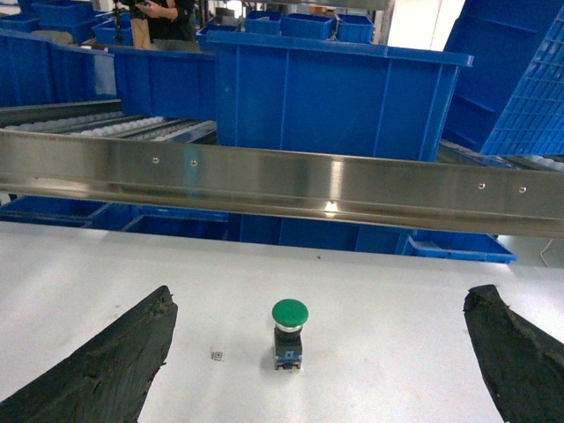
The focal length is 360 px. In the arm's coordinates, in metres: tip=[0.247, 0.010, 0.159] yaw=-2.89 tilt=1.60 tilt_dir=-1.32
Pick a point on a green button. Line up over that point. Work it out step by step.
Green button: at (289, 331)
Spot straight below the gripper: below the picture
Offset right in the picture ≈ -0.004 m
Offset up in the picture ≈ 0.187 m
Picture right, in the arm's axes = (cos(yaw), sin(yaw)) = (cos(-2.89), sin(-2.89)) = (-0.969, -0.249)
Picture up, in the arm's axes = (-sin(yaw), cos(yaw)) = (0.249, -0.969)
Move = offset right × picture right + offset up × picture up = -0.004 × (-0.969, -0.249) + 0.187 × (0.249, -0.969) = (0.050, -0.180) m
New position = tip + move = (0.247, 0.010) + (0.050, -0.180) = (0.297, -0.170) m
Distance to move = √(0.050² + (-0.180)²) = 0.187 m
Lined up before moving (within 0.02 m)? 0.187 ≥ 0.02, so no
